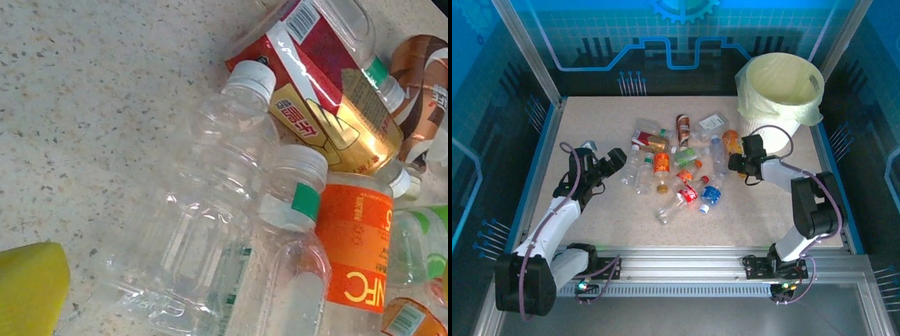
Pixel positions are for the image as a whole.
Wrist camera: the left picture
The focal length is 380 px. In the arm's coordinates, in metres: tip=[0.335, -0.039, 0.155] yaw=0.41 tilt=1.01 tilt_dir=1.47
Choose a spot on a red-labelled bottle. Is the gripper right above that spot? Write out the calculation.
Red-labelled bottle: at (356, 238)
Spot straight below the gripper: (89, 262)
Gap right in the picture: about 0.153 m
Gap up in the picture: about 0.018 m
Picture right, in the arm's axes = (cos(yaw), sin(yaw)) = (cos(0.41), sin(0.41)) = (0.917, 0.399)
Picture up, in the arm's axes = (-sin(yaw), cos(yaw)) = (-0.399, 0.917)
Move = gap right * picture right + gap up * picture up = 0.153 * (0.917, 0.399) + 0.018 * (-0.399, 0.917) = (0.133, 0.078) m
Target = tip + move = (0.335, -0.039) + (0.133, 0.078) = (0.468, 0.039) m
Distance to move = sqrt(0.133^2 + 0.078^2) = 0.154 m
Lined up (within 0.02 m)? 0.154 >= 0.02, so no
